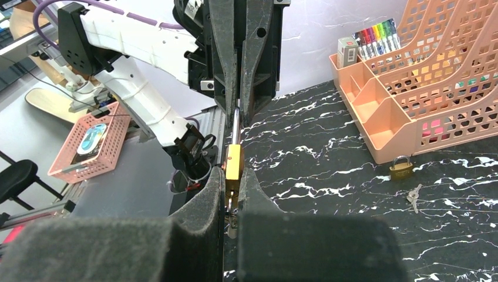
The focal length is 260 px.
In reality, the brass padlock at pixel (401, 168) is 4 cm wide.
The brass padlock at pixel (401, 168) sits 44 cm from the camera.
